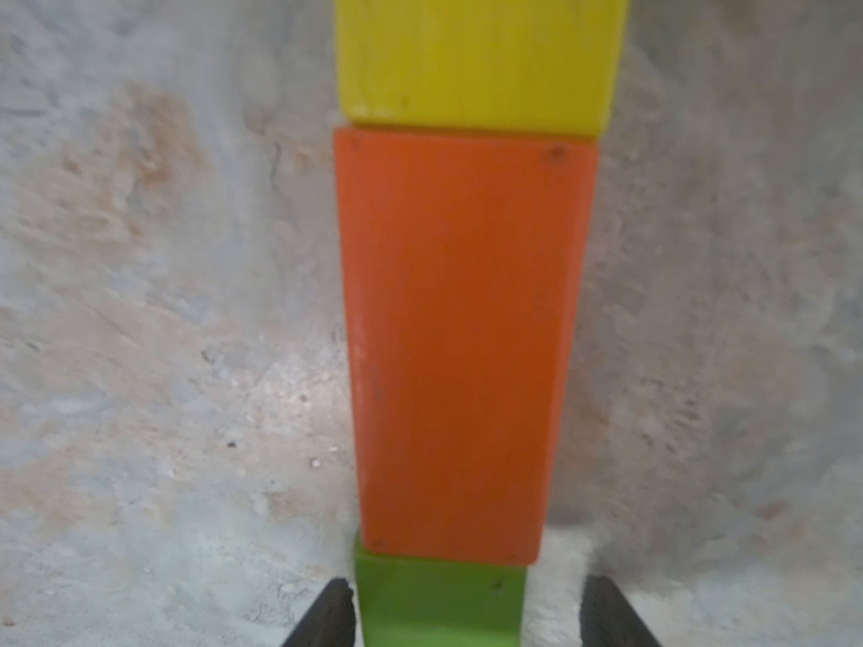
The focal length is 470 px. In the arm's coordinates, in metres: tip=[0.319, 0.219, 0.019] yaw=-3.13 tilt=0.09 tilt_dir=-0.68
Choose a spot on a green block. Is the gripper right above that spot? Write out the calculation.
Green block: pixel (439, 608)
Spot straight below the gripper: (470, 597)
Offset right in the image ≈ -0.005 m
Offset up in the image ≈ 0.009 m, after correcting for the viewing angle (in raw pixels, the point is below the landing spot)
Image right, in the arm's axes = (cos(yaw), sin(yaw)) = (cos(-3.13), sin(-3.13)) = (-1.000, -0.012)
Image up, in the arm's axes = (-sin(yaw), cos(yaw)) = (0.012, -1.000)
Move = offset right × image right + offset up × image up = -0.005 × (-1.000, -0.012) + 0.009 × (0.012, -1.000) = (0.005, -0.009) m
Goal = tip + move = (0.319, 0.219) + (0.005, -0.009) = (0.324, 0.210) m
Distance to move = √(0.005² + (-0.009)²) = 0.010 m
Lined up (within 0.02 m)? 0.010 < 0.02, so yes
